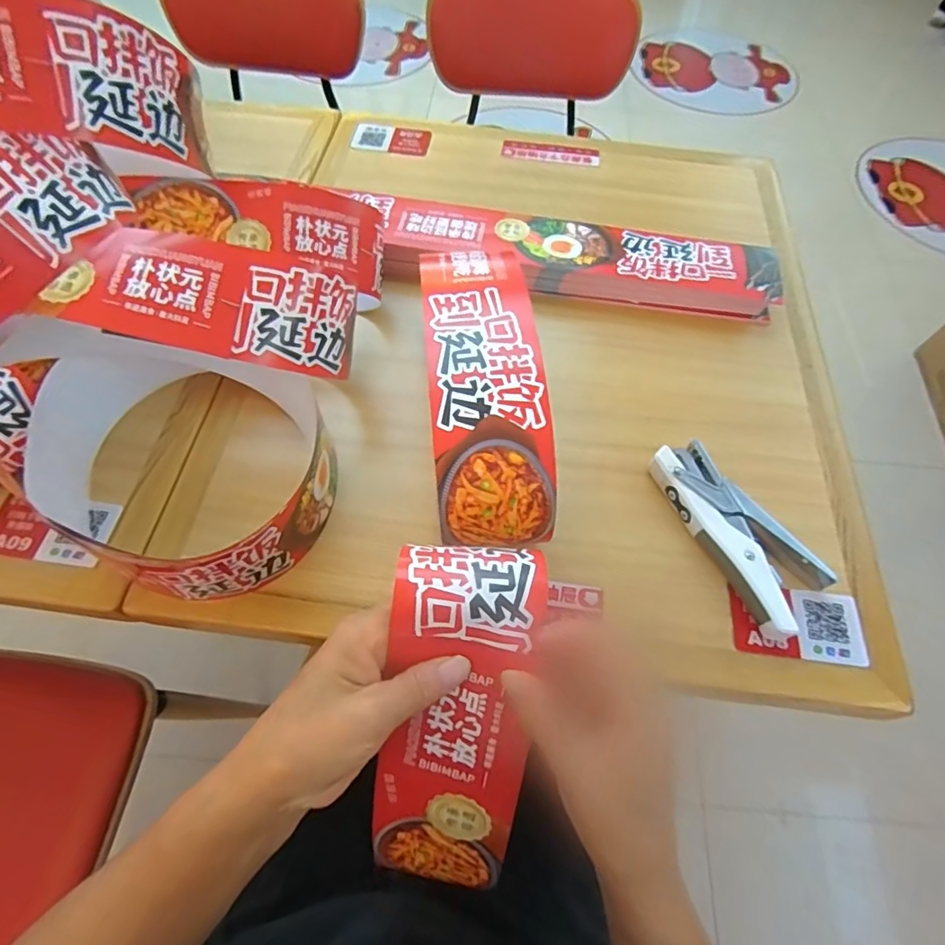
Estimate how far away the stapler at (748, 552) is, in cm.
43.7
